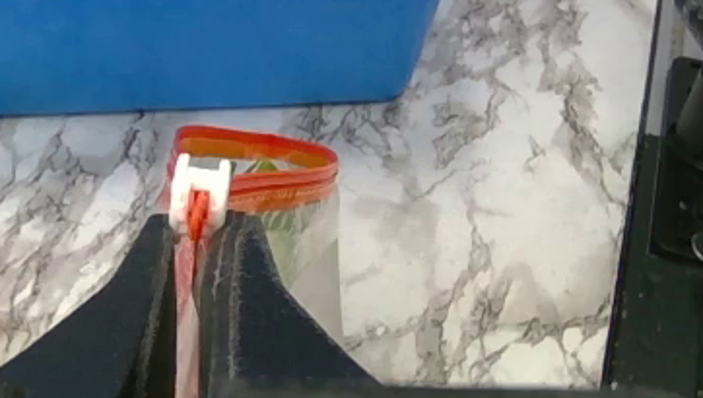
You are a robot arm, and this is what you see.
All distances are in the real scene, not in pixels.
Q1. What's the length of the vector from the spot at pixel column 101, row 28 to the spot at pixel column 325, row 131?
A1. 16.2 cm

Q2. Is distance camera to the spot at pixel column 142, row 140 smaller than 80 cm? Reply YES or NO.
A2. YES

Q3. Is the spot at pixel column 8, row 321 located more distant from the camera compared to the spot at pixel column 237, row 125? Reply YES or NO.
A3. NO

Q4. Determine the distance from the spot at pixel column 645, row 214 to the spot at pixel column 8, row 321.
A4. 37.1 cm

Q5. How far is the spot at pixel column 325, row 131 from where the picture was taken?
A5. 56.3 cm

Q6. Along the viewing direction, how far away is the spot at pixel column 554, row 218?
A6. 52.6 cm

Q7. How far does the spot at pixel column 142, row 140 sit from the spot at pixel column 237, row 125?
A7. 6.4 cm

